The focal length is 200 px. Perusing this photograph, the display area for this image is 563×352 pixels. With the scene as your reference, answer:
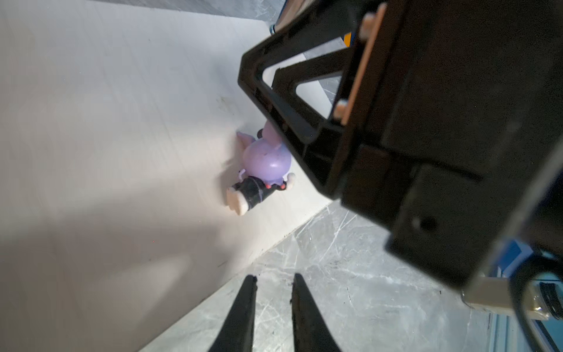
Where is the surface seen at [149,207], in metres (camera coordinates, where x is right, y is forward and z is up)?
(-0.071, 0.111, -0.018)

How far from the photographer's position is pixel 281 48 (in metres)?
0.08

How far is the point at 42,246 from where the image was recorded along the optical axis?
0.09 meters

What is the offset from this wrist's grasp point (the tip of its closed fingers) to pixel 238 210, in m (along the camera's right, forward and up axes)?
(-0.023, 0.025, 0.029)

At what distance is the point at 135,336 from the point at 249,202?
0.08 metres

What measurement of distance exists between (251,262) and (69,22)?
0.18 meters

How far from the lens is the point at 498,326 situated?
37.2 cm

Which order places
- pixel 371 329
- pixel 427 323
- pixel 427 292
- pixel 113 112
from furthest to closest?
pixel 427 292 > pixel 427 323 > pixel 371 329 > pixel 113 112

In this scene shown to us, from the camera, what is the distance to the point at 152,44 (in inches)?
5.77

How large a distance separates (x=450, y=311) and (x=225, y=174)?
42.0 centimetres

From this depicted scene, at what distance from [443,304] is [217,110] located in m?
0.43

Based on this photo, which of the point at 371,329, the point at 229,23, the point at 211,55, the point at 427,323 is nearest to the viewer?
the point at 211,55

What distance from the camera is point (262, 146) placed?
122mm

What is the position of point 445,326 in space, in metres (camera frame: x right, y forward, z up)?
(0.259, 0.300, -0.219)

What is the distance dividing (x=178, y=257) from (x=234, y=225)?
0.04 metres

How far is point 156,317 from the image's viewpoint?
0.10 m

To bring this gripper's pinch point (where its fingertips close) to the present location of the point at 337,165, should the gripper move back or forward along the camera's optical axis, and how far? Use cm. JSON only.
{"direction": "back", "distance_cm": 3.8}

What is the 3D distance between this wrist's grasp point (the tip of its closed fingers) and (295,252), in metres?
0.13

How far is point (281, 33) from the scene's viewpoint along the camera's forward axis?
8.0 centimetres

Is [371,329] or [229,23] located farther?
[371,329]

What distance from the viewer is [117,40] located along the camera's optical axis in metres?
0.13

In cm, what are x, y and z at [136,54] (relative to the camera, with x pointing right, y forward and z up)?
(-9.7, 13.8, 7.7)

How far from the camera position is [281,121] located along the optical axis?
0.09 meters

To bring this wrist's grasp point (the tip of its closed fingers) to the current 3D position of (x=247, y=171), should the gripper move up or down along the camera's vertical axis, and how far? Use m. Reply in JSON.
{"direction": "up", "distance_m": 0.051}

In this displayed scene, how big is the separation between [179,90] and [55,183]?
3.39 inches

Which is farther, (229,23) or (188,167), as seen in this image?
(229,23)

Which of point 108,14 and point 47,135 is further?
point 108,14
